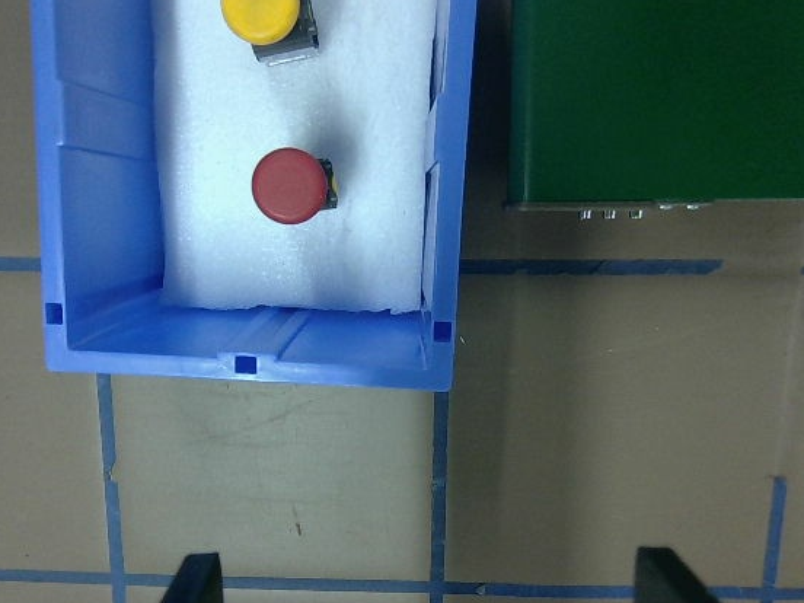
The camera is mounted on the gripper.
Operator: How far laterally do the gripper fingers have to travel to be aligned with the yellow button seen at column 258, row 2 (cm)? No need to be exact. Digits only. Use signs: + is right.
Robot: -7
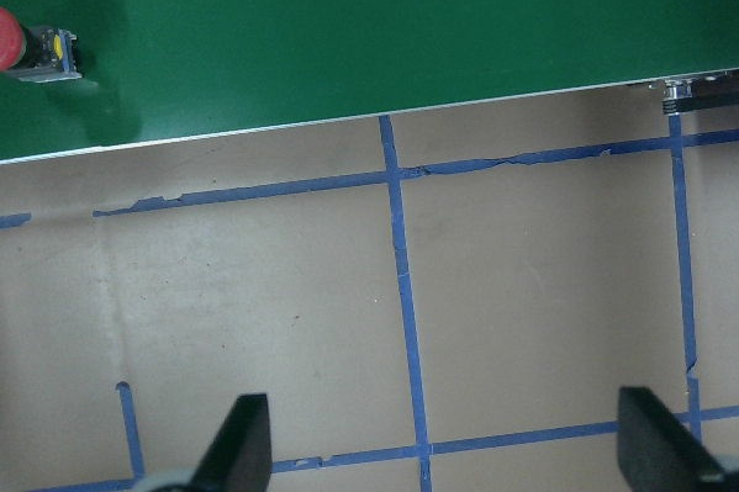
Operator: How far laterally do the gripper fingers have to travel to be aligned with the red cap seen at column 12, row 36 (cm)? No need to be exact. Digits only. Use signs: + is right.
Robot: -24
